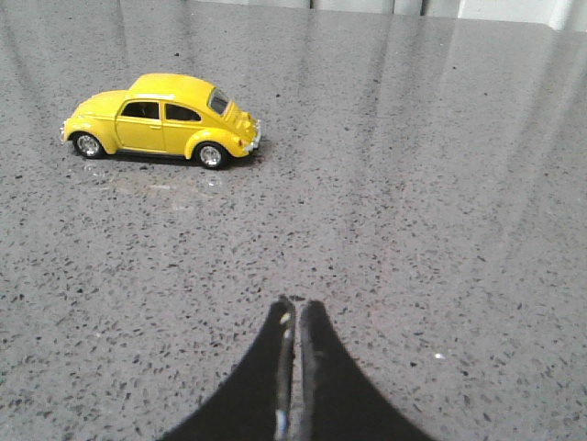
Could a parallel gripper set to 7 centimetres close around the car?
Answer: Yep.
Looking at this photo, what's the depth of the car in cm? Roughly is fine. Write numbers in words.
Answer: Twenty-five centimetres.
How long would the car be if I held it up to a ruler in cm? Roughly is fine. Write numbers in words.
Answer: Eleven centimetres.
